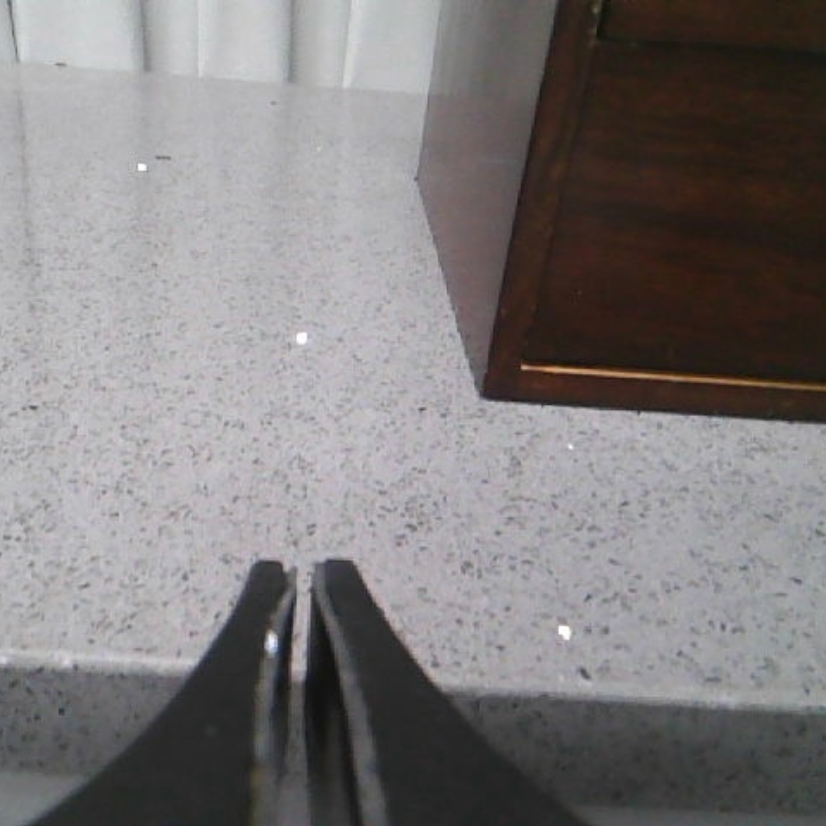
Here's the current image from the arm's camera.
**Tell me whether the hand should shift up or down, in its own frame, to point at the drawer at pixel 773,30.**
up

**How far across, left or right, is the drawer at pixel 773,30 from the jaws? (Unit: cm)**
right: 12.8 cm

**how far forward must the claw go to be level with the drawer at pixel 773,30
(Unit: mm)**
151 mm

